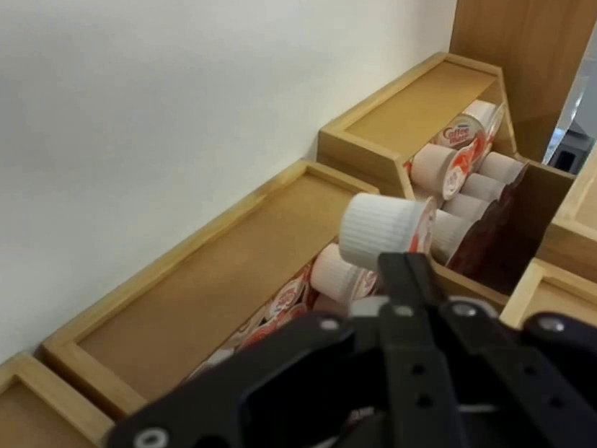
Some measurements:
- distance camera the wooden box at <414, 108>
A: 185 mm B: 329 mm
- B
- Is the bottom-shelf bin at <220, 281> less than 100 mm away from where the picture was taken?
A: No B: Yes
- A
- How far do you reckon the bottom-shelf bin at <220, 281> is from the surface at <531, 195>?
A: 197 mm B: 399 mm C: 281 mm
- C
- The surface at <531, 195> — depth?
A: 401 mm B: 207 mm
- A
